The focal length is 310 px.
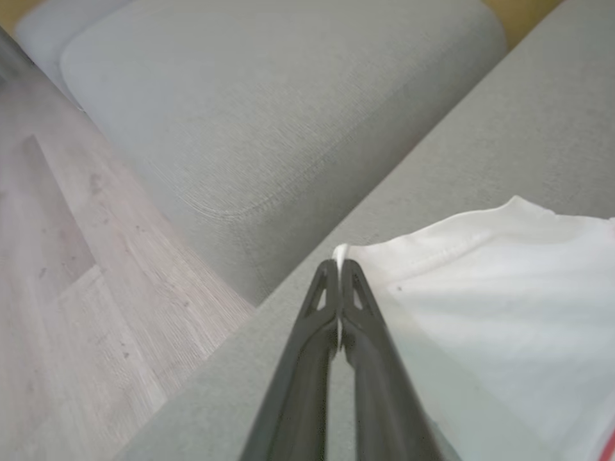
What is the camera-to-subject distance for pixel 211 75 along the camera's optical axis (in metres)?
0.486

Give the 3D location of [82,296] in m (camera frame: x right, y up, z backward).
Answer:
(-0.579, -0.172, -0.839)

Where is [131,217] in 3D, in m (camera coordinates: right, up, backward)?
(-0.517, 0.038, -0.968)

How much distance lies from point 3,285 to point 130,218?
43.8 cm

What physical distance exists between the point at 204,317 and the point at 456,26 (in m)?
0.688

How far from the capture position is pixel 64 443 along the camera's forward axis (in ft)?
2.026

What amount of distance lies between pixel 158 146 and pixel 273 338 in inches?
13.83

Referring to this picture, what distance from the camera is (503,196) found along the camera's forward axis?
20.5 cm

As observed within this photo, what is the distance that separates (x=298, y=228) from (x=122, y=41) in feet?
2.226

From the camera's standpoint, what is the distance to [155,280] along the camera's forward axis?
2.597 ft

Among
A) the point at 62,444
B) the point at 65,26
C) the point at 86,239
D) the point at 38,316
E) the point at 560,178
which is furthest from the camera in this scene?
the point at 65,26

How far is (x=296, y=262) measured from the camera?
37.4 cm

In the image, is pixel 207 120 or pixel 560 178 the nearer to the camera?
pixel 560 178

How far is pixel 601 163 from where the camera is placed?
19.0 centimetres

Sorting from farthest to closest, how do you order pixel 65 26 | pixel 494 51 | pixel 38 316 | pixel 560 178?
pixel 65 26
pixel 38 316
pixel 494 51
pixel 560 178

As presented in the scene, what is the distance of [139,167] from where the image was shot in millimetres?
493

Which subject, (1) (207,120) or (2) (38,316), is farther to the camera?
(2) (38,316)

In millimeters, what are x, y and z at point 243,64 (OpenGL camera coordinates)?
(-92, 243, -473)

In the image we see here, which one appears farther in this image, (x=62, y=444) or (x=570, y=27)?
(x=62, y=444)

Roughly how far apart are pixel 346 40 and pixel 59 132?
161.1 cm

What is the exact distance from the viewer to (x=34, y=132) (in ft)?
5.302

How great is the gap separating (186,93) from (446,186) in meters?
0.413

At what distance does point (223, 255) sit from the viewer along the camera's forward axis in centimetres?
38.3
